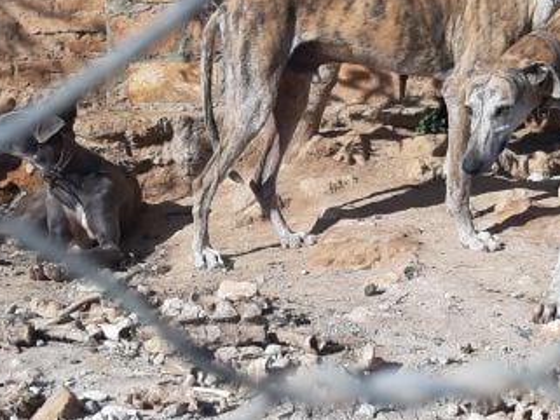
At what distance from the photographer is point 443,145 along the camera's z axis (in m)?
7.69

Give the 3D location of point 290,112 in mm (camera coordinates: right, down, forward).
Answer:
(50, -473, 7211)

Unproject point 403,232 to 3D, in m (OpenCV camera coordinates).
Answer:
(0.56, 0.10, 6.68)

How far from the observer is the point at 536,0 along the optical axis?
684 centimetres

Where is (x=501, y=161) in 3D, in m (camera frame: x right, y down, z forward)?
(1.15, -0.25, 7.69)

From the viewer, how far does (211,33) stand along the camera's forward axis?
6.93 metres

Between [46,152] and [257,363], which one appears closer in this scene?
[257,363]

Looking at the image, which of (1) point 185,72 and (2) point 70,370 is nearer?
(2) point 70,370

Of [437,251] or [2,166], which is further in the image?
[2,166]

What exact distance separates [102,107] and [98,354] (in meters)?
3.05

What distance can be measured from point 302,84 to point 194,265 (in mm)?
1105

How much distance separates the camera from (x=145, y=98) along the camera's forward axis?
8015mm

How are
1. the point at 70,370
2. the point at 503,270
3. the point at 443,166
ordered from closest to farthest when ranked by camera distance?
the point at 70,370, the point at 503,270, the point at 443,166

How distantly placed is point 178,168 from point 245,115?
1224 millimetres

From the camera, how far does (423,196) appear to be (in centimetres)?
735

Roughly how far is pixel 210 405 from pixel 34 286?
69.0 inches

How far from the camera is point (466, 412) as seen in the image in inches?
179

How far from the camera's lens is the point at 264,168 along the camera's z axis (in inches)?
274

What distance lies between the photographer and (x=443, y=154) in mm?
7676

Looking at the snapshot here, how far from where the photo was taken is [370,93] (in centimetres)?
800

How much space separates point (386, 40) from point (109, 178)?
4.75ft

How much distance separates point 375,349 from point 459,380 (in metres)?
3.88

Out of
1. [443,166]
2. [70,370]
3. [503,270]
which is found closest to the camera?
[70,370]
